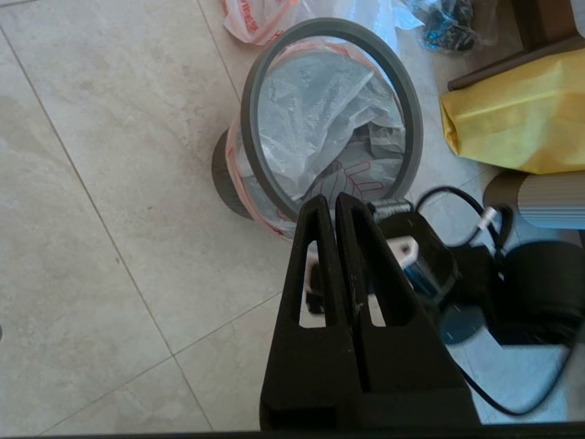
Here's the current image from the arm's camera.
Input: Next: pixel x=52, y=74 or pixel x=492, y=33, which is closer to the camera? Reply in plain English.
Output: Closer: pixel x=52, y=74
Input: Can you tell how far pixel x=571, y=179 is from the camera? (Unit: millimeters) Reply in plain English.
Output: Approximately 816mm.
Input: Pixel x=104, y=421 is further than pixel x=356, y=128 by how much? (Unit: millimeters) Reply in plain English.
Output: 94mm more distance.
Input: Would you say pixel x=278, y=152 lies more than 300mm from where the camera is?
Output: yes
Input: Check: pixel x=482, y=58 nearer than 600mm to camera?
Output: no
